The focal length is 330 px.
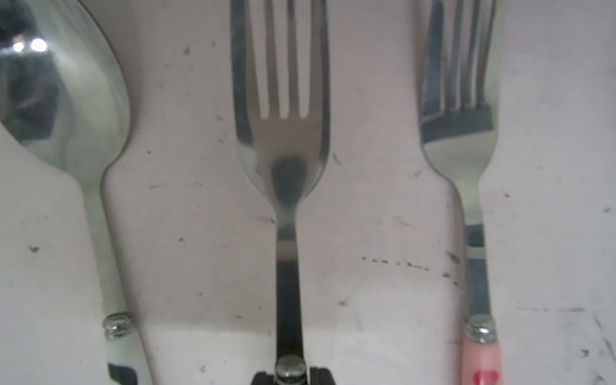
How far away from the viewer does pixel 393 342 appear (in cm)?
11.3

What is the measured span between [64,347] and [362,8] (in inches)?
5.54

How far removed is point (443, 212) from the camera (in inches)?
4.24

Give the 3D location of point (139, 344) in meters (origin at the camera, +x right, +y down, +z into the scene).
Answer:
(-0.056, 0.047, 0.105)

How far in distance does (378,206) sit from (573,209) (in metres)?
0.06

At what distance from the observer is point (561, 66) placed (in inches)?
4.07

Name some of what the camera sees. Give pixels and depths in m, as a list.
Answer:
- pink-handled fork [473, 120]: 0.104 m

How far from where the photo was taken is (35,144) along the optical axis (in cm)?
9.3

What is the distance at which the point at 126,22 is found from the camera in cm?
9.5

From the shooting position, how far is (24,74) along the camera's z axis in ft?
0.28

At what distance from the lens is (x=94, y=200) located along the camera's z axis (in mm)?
100

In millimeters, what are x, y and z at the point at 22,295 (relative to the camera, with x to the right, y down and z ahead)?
(-95, 32, 104)

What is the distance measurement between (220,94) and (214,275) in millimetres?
54

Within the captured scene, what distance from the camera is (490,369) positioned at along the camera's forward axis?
0.10 m

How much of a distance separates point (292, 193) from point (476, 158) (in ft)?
0.19
